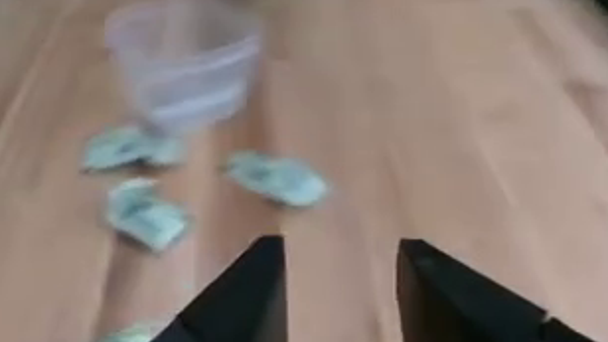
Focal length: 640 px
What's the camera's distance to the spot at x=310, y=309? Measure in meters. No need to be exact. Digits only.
0.31
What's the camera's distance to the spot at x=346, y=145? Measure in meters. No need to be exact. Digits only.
0.41
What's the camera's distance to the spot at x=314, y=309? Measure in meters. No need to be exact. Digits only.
0.31
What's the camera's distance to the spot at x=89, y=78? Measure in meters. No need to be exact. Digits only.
0.44
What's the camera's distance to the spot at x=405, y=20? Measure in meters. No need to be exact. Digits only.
0.56
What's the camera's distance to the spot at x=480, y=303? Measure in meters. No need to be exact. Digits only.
0.08
